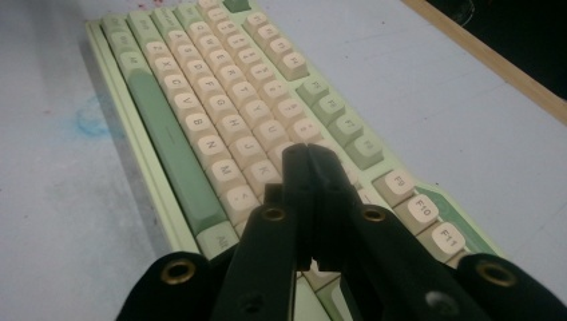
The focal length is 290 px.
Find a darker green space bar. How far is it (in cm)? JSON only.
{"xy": [203, 211], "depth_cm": 14.4}
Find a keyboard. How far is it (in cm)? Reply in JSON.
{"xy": [223, 96], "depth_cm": 18.9}
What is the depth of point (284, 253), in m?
0.061
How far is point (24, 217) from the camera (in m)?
0.152
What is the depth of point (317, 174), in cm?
9.0
